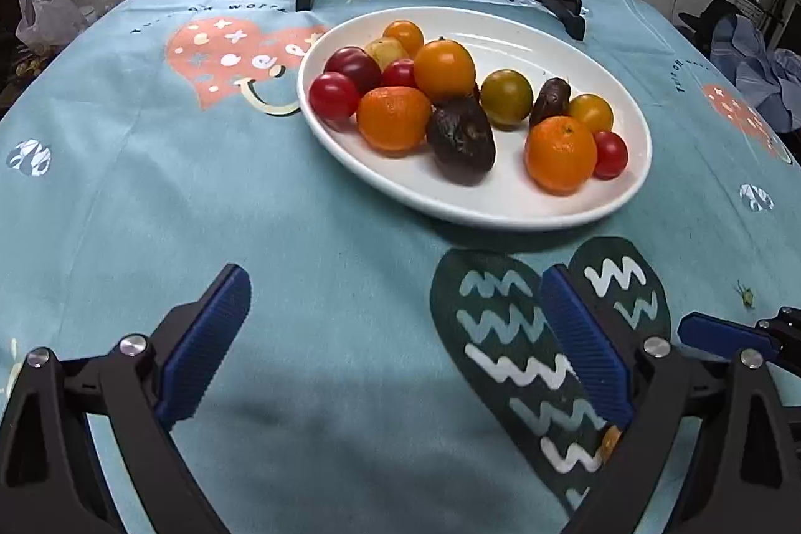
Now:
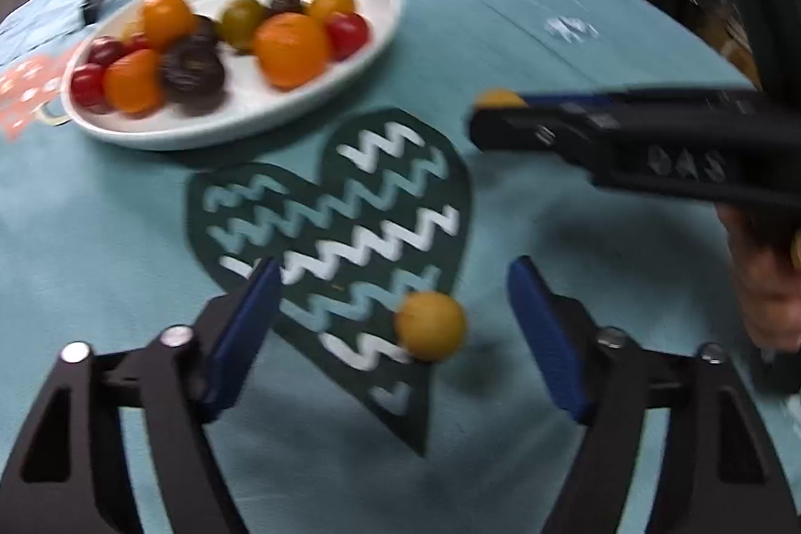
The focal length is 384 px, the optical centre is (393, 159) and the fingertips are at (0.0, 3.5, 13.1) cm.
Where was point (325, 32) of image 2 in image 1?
[594, 147]
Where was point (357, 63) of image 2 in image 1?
[621, 195]
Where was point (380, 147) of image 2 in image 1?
[616, 279]
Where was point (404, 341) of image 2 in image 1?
[601, 456]
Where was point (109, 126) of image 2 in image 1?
[350, 153]
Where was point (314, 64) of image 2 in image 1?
[580, 177]
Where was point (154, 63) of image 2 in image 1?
[424, 111]
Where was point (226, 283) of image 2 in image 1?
[467, 372]
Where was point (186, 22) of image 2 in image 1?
[469, 82]
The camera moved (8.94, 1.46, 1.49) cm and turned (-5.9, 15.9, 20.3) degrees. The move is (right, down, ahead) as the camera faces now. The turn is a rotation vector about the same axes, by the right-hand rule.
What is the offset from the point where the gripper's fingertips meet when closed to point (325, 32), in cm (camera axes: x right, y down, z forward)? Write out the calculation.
In image 1: (594, 147)
Lens distortion: too large to triangulate
Estimated depth ~ 22.7 cm
Right of the camera ~ -4.2 cm
Down from the camera ~ -7.9 cm
Offset = (right, down, depth) - fingertips = (-4.2, -7.9, 22.7) - (0.0, 3.5, 13.1) = (-4.2, -11.4, 9.6) cm
Is that point where the fingertips would close? no
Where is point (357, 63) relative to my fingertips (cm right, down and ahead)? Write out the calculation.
In image 1: (621, 195)
Lens distortion: too large to triangulate
Estimated depth ~ 19.5 cm
Right of the camera = (x - centre x) * depth / focal length = (357 - 393) * 19.5 / 384 = -1.8 cm
Down from the camera = (y - centre y) * depth / focal length = (63 - 159) * 19.5 / 384 = -4.9 cm
Offset = (right, down, depth) - fingertips = (-1.8, -4.9, 19.5) - (0.0, 3.5, 13.1) = (-1.8, -8.4, 6.4) cm
Is that point where the fingertips would close? no
